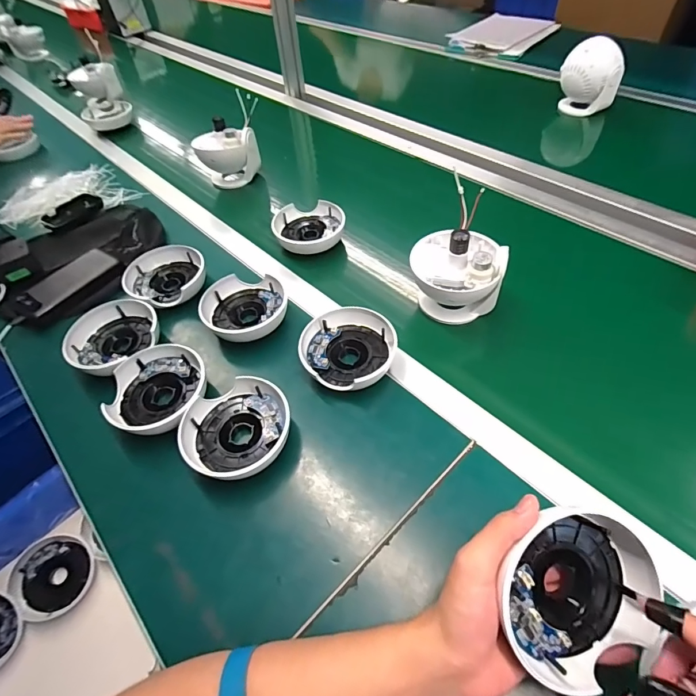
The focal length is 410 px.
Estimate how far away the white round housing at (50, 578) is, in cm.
66.3
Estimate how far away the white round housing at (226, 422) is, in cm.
46.4
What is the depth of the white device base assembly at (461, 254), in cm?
54.3
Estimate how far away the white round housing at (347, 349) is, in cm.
52.7
